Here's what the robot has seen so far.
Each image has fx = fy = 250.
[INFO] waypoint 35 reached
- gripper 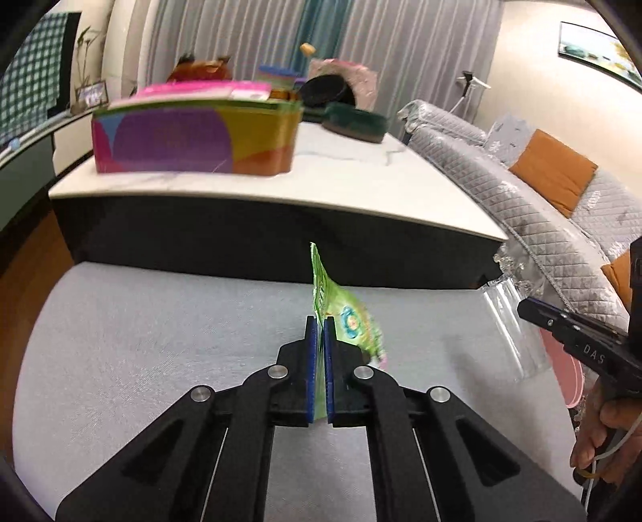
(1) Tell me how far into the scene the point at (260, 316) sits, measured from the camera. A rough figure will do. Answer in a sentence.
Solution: The depth of the point at (260, 316) is 0.23 meters.
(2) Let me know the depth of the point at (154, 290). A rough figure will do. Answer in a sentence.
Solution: From where the picture was taken, the point at (154, 290) is about 0.21 meters away.
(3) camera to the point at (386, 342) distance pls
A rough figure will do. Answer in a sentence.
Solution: The camera is separated from the point at (386, 342) by 0.23 meters.
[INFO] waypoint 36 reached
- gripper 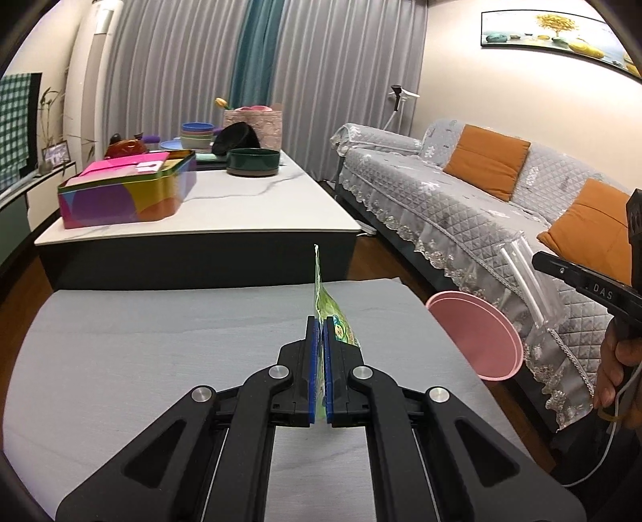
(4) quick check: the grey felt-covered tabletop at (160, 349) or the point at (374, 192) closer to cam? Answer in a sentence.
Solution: Between the grey felt-covered tabletop at (160, 349) and the point at (374, 192), the one closer to the camera is the grey felt-covered tabletop at (160, 349).
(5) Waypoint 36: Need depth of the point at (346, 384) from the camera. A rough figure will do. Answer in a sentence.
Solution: The camera sees the point at (346, 384) at a depth of 0.07 meters.
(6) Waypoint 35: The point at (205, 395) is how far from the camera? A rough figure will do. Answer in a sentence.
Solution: In camera coordinates, the point at (205, 395) has a depth of 0.06 meters.
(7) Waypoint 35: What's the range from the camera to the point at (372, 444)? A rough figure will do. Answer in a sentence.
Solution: The camera sees the point at (372, 444) at a depth of 0.05 meters.
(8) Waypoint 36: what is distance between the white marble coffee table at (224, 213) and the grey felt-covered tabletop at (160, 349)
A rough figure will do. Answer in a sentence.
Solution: The Euclidean distance from the white marble coffee table at (224, 213) to the grey felt-covered tabletop at (160, 349) measures 0.22 meters.
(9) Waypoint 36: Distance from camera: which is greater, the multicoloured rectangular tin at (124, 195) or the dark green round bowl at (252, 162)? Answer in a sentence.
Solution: Seen from the camera, of the multicoloured rectangular tin at (124, 195) and the dark green round bowl at (252, 162) the further one is the dark green round bowl.
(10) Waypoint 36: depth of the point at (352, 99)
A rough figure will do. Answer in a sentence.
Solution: The photo places the point at (352, 99) at a depth of 1.88 meters.
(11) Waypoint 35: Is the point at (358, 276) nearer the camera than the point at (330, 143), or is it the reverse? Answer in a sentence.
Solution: Of the point at (358, 276) and the point at (330, 143), the one in front from the camera's view is the point at (358, 276).
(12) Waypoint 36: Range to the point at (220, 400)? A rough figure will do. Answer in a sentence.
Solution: The point at (220, 400) has a depth from the camera of 0.06 meters.
